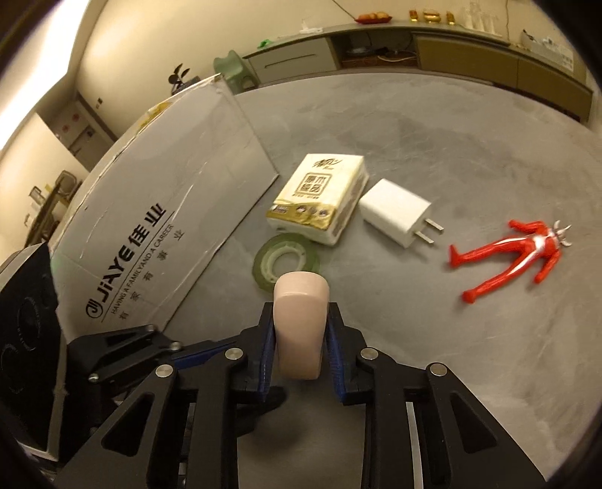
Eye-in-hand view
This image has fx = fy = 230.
Q: Which way does the pale pink clip at pixel column 299, row 324 need to move relative to the camera to reach the green tape roll at pixel column 286, row 260, farther or closer?
(A) farther (B) closer
A: A
Q: Considering the gripper fingers open to 10 mm, is the pale pink clip at pixel column 299, row 324 narrow enough to fit between them?
(A) Yes (B) No
A: B
